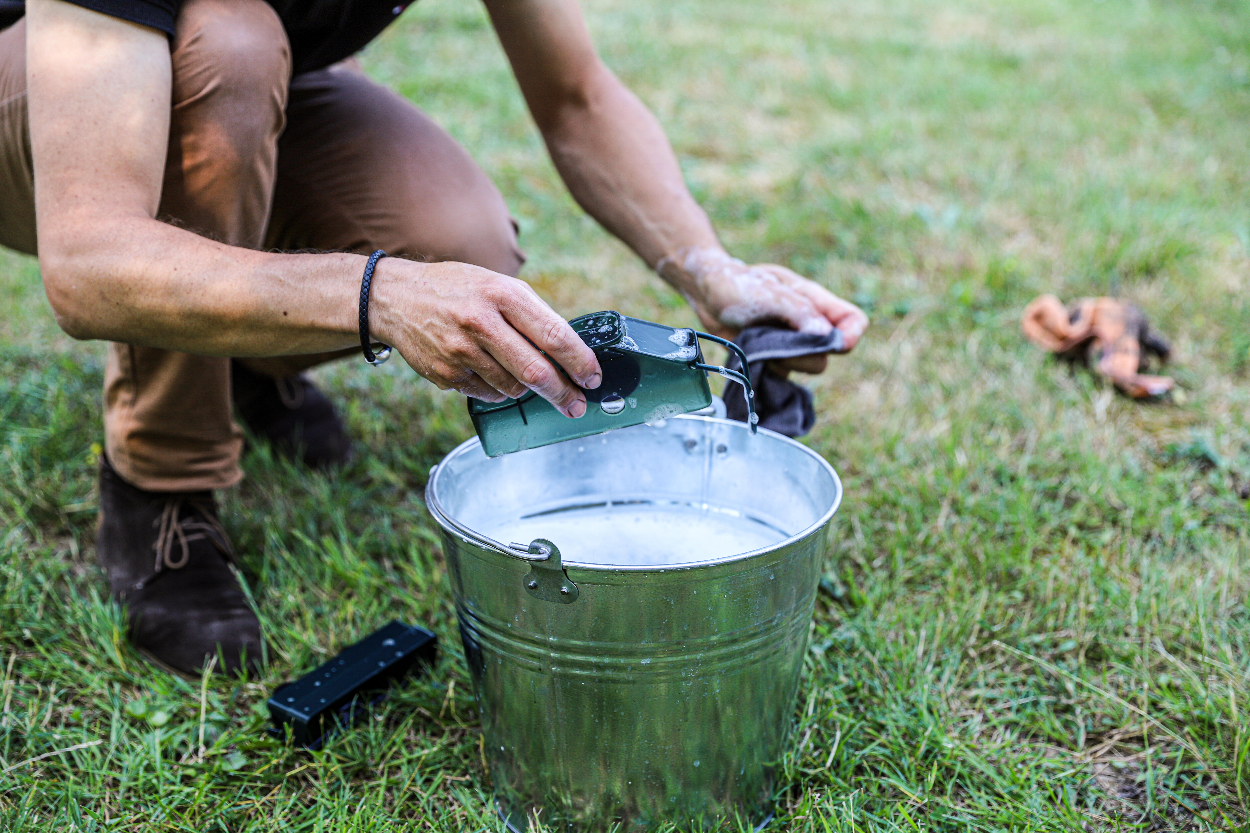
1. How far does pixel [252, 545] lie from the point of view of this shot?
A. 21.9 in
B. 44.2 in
B
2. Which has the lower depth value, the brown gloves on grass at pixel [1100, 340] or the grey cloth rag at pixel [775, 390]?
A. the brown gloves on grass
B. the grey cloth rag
B
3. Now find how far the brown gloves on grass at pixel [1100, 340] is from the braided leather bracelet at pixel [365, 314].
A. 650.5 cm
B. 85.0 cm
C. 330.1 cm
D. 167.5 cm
B
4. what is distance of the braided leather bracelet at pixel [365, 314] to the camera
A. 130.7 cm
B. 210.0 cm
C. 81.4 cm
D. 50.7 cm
C
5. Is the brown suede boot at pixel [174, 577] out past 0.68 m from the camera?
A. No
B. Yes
B
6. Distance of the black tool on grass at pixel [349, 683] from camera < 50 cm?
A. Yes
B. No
B
